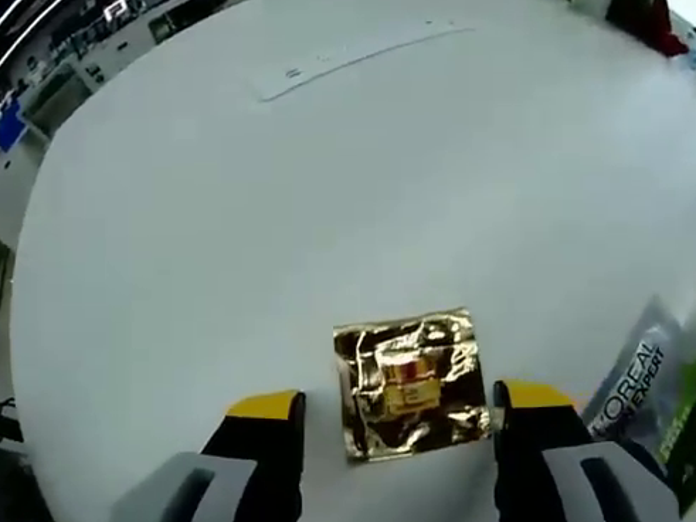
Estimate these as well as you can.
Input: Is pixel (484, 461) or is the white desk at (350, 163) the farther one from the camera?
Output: the white desk at (350, 163)
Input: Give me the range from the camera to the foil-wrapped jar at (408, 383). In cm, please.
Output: 12.3 centimeters
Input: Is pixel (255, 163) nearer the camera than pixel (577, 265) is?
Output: no
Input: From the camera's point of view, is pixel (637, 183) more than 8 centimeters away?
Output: yes
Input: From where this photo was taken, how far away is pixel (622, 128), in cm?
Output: 17.4 centimeters
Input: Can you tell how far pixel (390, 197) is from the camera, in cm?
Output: 16.9 centimeters
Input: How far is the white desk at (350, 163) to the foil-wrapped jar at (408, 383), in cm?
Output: 13.4 centimeters
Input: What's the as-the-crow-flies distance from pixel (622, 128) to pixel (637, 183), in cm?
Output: 8.1 centimeters
